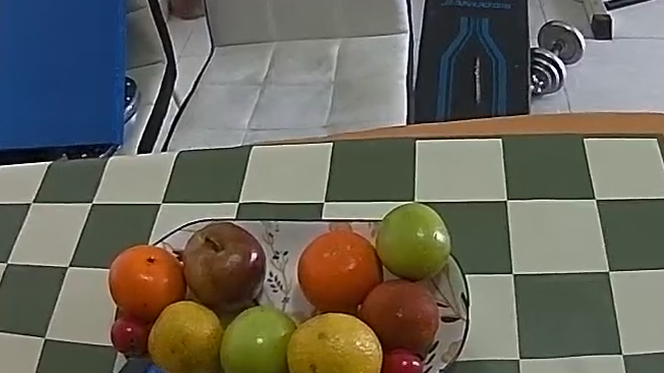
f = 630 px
In the camera image, which way should you not move to go from the reddish fruit at (403, 312) toward the dark red apple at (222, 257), left or right?
right
If the robot exchanged the positions of the reddish fruit at (403, 312) and the dark red apple, would the dark red apple appear on the left or right of the reddish fruit at (403, 312)?
right
